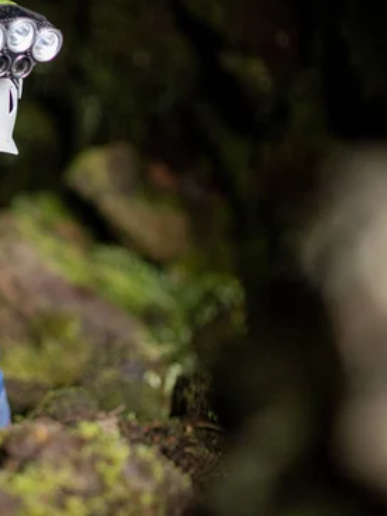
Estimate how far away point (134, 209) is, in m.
2.245
